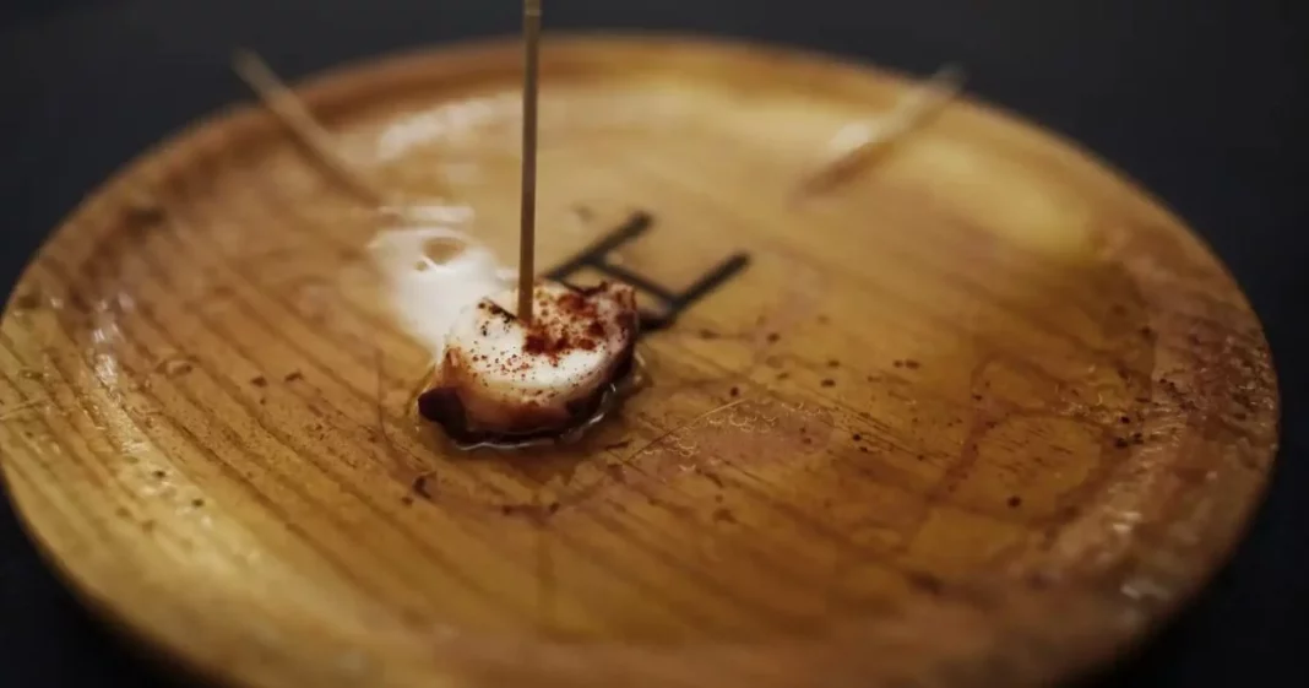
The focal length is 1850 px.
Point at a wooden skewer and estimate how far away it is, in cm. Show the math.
Location: (886, 128)
Endpoints: (804, 190), (962, 71)
Apparent span = sqrt((962 - 804)**2 + (190 - 71)**2) = 198 px
Actual span ~ 3.9 cm
Depth = focal length * actual span / apparent span = 1850 * 3.9 / 198 = 36.4 cm
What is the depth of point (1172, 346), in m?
0.302
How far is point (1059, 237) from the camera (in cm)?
33.4
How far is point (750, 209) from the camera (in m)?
0.347
